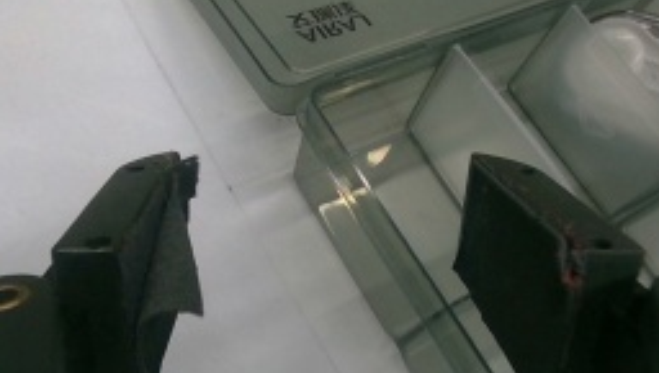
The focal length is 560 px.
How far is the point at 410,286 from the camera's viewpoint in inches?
5.12

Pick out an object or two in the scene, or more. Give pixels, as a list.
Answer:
- box wall (356, 243)

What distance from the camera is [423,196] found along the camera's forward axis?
18.7 cm

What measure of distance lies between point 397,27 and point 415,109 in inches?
1.98

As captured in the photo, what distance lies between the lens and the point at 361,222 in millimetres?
139

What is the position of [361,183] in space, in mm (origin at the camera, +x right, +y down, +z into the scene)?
(8, 0, 137)

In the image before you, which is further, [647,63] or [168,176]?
[647,63]

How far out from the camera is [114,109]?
0.178m

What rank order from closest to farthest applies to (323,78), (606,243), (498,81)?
(606,243)
(323,78)
(498,81)

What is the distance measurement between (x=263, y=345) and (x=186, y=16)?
0.122 meters

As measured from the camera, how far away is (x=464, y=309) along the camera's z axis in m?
0.170

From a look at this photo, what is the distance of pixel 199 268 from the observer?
159mm

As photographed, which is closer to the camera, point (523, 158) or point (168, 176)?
point (168, 176)

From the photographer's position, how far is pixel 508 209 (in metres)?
0.096

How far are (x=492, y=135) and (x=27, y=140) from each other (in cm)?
13.9

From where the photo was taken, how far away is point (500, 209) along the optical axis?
99 mm

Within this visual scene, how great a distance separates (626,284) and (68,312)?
7.7 cm

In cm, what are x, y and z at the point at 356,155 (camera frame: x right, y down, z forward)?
(0.9, -1.0, 18.9)
